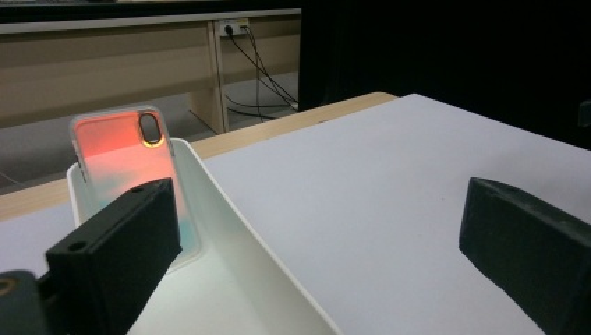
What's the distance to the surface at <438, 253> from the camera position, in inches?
It's about 12 inches away.
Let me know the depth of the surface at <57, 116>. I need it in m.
Approximately 1.39 metres.
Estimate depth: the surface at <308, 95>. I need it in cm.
Around 167 centimetres.
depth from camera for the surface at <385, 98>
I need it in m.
Estimated at 0.73 metres.
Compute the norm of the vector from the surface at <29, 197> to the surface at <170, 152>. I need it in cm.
My estimate is 25 centimetres.
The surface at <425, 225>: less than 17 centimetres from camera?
no
